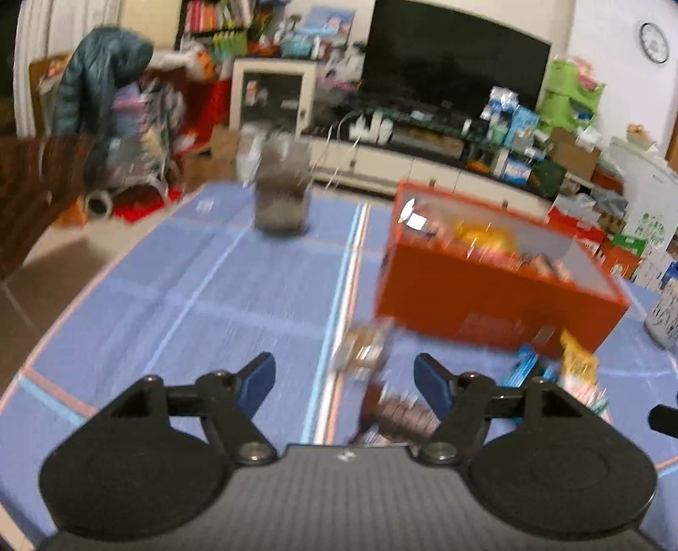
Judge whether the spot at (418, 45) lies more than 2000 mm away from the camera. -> No.
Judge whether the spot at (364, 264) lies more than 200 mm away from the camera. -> Yes.
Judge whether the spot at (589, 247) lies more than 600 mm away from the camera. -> Yes.
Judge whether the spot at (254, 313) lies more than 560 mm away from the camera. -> No.
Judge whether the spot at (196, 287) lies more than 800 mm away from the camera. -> No.
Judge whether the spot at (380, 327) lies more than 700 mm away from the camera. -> No.
